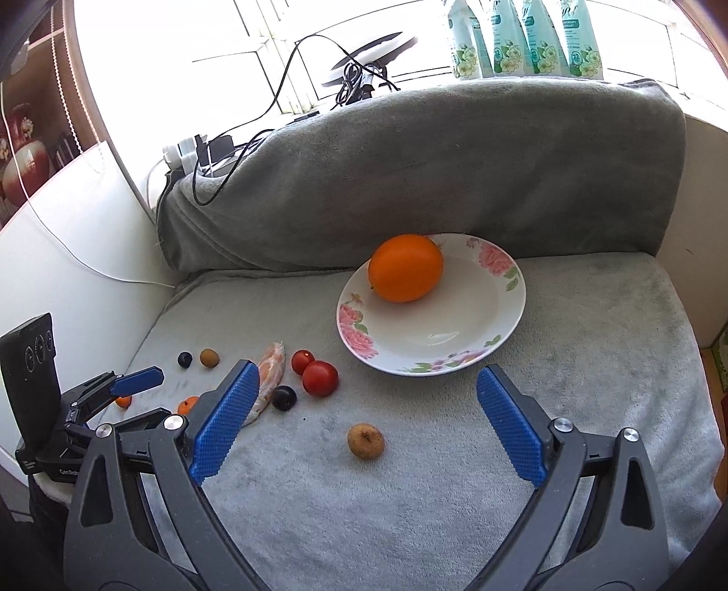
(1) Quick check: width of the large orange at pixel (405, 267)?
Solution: 0.073m
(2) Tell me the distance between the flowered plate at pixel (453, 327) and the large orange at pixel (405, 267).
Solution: 0.070m
